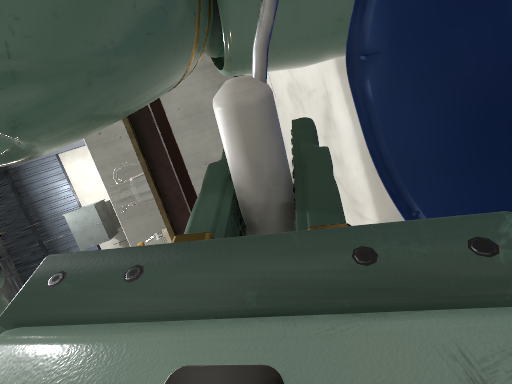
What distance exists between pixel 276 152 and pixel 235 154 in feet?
0.04

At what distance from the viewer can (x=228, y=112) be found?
8.1cm

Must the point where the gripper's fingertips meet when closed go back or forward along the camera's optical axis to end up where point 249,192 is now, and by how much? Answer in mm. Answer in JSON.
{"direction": "back", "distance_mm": 55}

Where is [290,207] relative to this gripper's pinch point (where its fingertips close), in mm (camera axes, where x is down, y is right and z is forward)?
(31, 3, -48)

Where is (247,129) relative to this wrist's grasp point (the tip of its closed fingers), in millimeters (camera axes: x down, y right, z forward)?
(8, -11, -67)

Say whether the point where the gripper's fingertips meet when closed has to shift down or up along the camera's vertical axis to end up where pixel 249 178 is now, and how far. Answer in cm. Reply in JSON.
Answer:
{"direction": "down", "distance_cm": 2.2}

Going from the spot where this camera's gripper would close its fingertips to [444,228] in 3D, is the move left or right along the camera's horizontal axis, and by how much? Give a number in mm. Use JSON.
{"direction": "right", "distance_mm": 29}

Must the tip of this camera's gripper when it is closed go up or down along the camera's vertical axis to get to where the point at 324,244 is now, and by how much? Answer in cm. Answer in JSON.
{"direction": "down", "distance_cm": 3.7}

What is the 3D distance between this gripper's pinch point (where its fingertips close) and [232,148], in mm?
65

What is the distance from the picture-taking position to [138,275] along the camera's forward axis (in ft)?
0.22

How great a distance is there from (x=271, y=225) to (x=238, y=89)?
1.80 inches

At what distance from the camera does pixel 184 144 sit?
8.574 feet

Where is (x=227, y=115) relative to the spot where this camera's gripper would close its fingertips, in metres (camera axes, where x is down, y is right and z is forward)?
(0.005, -0.016, -0.068)

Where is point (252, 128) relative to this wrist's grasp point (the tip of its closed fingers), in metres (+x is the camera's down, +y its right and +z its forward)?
(0.008, -0.009, -0.067)

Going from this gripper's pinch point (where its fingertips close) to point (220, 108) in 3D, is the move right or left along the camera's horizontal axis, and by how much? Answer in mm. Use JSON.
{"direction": "left", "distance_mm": 18}

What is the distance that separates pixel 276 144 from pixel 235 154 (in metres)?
0.01

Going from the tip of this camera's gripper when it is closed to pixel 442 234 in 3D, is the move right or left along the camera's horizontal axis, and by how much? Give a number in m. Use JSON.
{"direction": "right", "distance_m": 0.028}

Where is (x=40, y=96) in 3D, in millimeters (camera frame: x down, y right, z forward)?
(-86, -195, 269)

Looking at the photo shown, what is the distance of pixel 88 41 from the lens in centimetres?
27.6

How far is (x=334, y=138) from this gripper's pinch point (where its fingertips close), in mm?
1323
